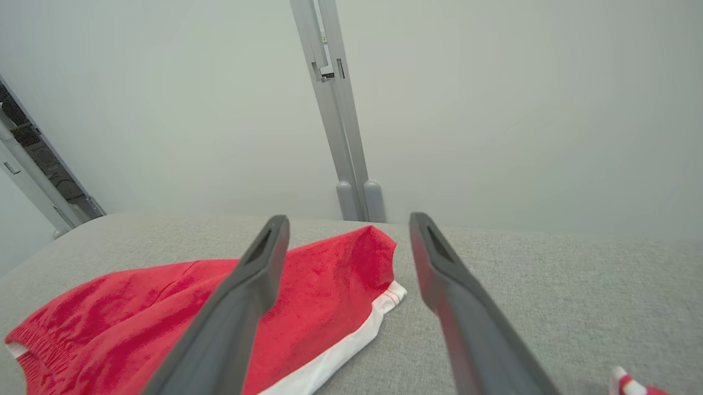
How far away does pixel (343, 227) sit from the point where this was shot in cm? 38.5
How far away does pixel (640, 250) sit from the point where this was shot in cm? 26.8
How far away does pixel (591, 300) sit from the point where this was shot in cm? 23.0
